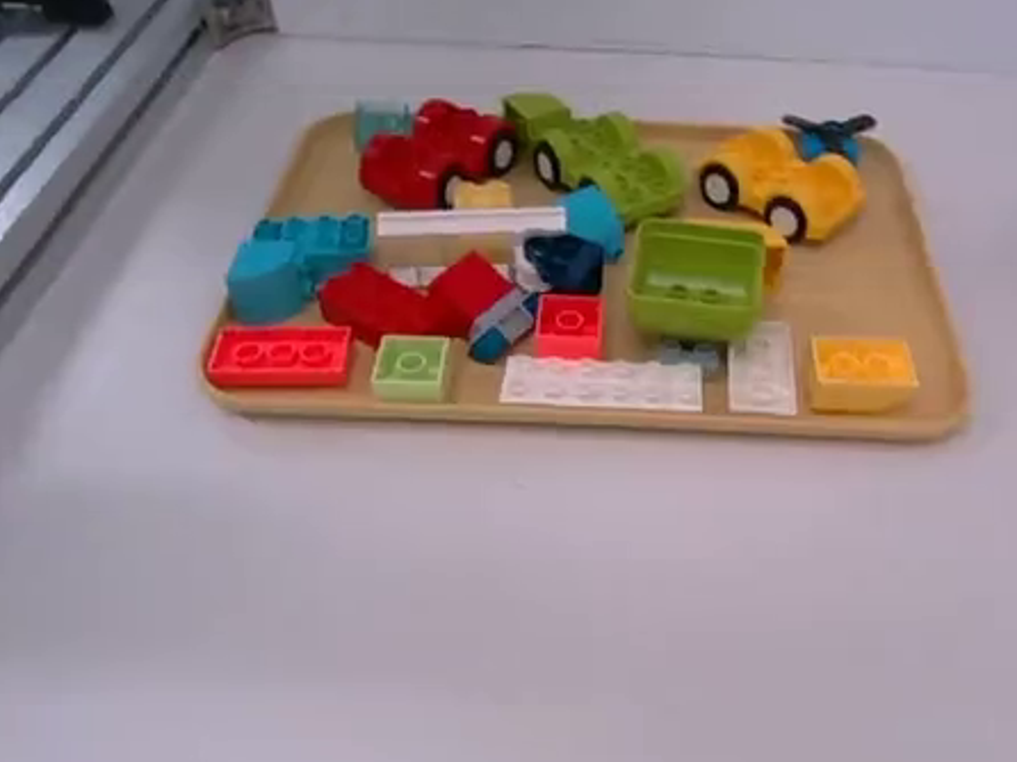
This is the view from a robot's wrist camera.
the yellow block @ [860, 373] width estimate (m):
0.052
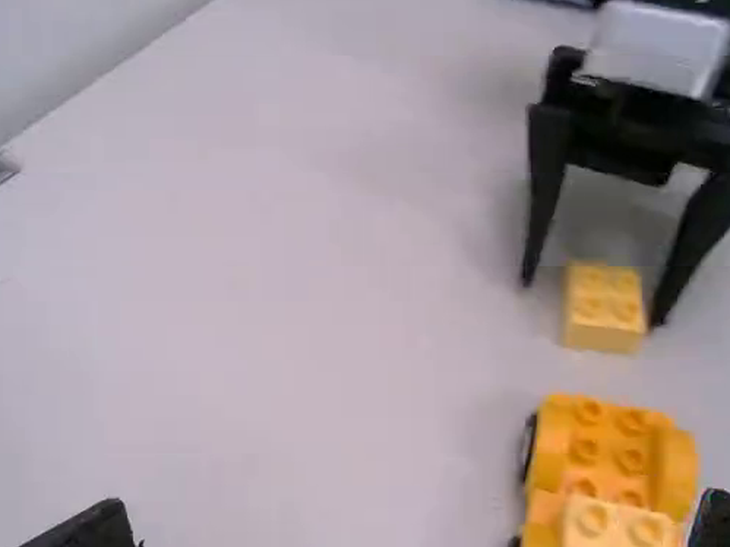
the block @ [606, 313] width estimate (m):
0.034
